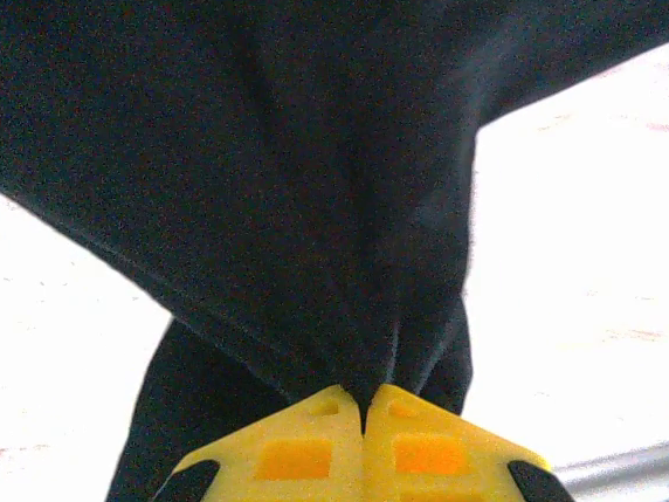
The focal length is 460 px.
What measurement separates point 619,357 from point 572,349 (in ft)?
0.106

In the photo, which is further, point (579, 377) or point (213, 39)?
point (579, 377)

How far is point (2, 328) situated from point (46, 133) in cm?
8.3

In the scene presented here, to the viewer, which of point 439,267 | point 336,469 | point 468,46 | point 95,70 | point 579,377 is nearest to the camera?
point 336,469

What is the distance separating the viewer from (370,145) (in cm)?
18.2

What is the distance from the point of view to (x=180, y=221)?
6.31 inches

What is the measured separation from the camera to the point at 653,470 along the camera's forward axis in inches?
11.02

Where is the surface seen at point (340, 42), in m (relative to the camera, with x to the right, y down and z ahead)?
(0.002, -0.076, 0.166)

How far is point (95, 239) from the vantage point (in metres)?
0.156

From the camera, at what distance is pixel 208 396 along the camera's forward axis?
0.156 metres

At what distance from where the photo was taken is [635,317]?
0.765ft

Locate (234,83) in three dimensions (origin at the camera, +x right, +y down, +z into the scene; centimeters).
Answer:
(-3.5, -5.8, 16.0)

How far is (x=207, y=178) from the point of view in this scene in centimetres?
16.2

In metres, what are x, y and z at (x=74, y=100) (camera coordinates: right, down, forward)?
(-0.080, -0.047, 0.143)

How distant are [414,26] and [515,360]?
16.5 centimetres

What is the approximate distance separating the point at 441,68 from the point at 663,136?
4.48 inches

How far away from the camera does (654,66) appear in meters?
0.186

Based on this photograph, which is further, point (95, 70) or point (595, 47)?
point (595, 47)

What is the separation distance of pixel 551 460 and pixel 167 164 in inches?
10.13

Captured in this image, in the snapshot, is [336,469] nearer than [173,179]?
Yes

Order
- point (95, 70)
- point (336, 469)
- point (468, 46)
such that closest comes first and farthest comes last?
point (336, 469) < point (95, 70) < point (468, 46)

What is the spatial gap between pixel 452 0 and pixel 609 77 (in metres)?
0.079

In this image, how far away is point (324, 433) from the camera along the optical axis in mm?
72
